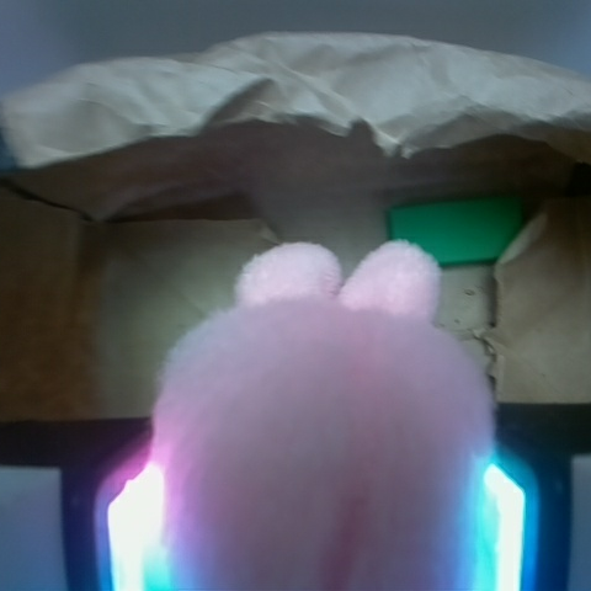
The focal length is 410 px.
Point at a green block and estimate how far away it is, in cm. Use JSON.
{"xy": [468, 230], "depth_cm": 21.5}
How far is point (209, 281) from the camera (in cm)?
23.0
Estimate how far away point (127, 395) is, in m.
0.224
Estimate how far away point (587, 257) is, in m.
0.209
